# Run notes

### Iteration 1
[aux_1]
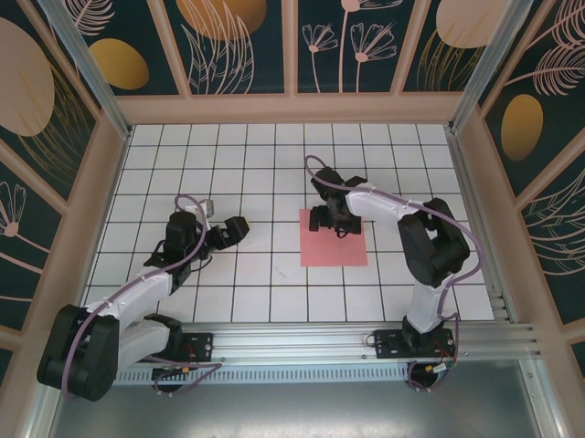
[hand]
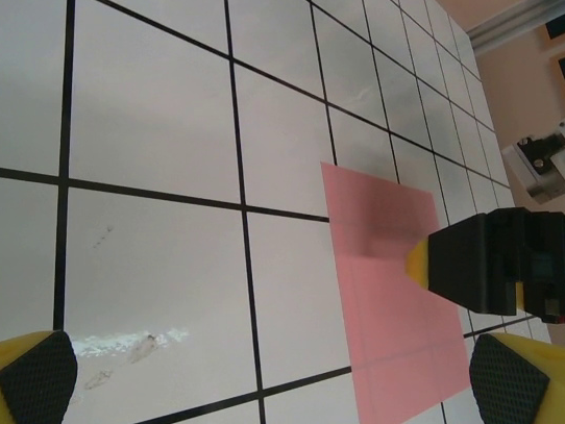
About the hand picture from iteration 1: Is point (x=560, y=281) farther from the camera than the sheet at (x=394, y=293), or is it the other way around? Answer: sheet at (x=394, y=293)
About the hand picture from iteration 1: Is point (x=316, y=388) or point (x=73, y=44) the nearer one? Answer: point (x=73, y=44)

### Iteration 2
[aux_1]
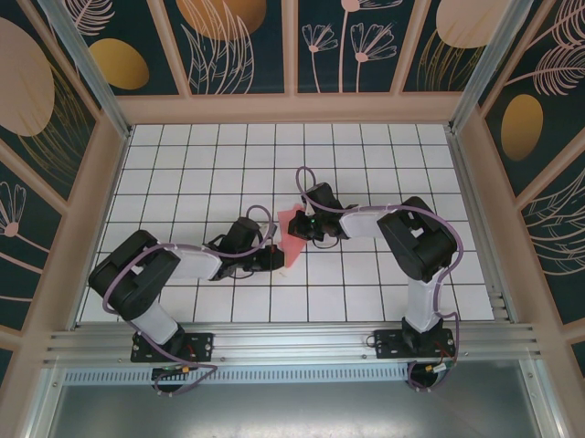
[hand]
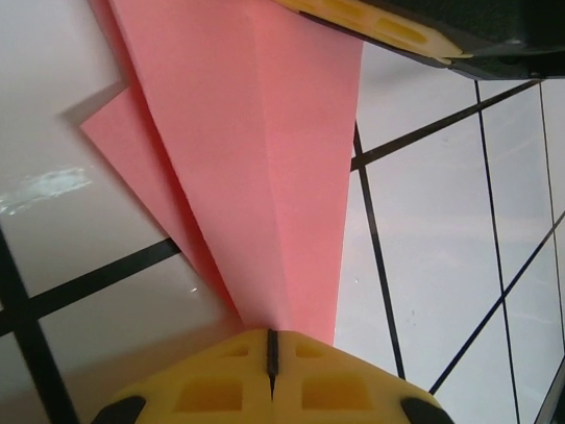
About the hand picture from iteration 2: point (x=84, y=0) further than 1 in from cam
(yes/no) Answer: Yes
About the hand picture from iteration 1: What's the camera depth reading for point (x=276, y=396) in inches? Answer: 8.7
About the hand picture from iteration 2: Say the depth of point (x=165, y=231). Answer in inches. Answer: 3.4
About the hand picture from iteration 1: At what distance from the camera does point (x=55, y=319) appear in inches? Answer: 6.0
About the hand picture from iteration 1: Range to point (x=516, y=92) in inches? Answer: 30.1
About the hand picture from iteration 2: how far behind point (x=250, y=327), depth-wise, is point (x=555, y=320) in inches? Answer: 7.5
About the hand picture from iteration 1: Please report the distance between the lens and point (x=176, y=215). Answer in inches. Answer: 8.0
